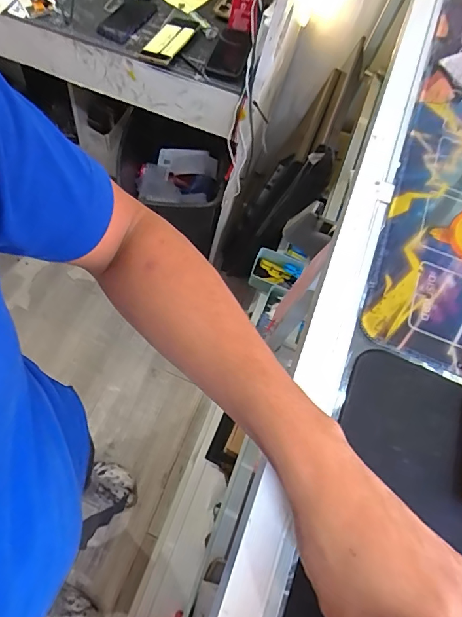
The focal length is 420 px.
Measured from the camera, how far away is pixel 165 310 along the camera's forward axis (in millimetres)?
323

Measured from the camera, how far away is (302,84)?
1326 millimetres

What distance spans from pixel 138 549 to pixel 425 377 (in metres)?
1.125

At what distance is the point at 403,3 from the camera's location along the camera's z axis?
3.690ft

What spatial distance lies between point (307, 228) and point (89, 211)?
0.695 metres

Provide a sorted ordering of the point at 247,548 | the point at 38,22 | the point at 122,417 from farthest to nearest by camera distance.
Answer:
the point at 122,417
the point at 38,22
the point at 247,548

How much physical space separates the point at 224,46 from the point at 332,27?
457 mm

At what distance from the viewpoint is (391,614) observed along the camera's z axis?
9.38 inches

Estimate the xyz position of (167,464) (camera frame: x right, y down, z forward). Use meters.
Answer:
(-0.202, 0.479, 1.302)

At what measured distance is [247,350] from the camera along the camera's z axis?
12.35 inches

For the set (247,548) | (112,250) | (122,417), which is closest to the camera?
(247,548)

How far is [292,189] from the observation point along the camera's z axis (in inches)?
45.97

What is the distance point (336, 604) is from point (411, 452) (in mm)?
137

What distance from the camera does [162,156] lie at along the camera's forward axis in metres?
1.348

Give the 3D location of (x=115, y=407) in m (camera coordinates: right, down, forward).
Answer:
(-0.383, 0.323, 1.363)

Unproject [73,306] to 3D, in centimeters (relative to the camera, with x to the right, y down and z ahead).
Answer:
(-55.9, -0.8, 144.1)

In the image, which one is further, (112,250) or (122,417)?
(122,417)

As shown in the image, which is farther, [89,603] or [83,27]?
[89,603]

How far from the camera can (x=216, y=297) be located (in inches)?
12.95

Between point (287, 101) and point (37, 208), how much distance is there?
4.387 ft

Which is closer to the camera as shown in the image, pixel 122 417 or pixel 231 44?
pixel 231 44

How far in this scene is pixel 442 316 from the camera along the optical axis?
1.329ft

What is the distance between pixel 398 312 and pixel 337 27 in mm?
1117
